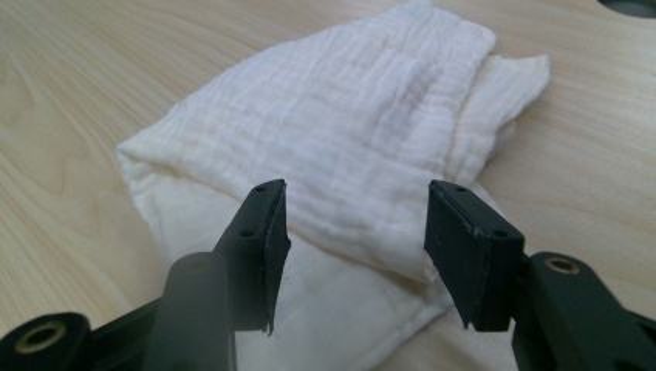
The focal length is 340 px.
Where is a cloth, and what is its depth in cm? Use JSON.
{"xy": [367, 110], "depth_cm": 13.0}
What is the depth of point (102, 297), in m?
0.141
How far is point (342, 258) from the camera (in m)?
0.126
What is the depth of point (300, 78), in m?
0.145
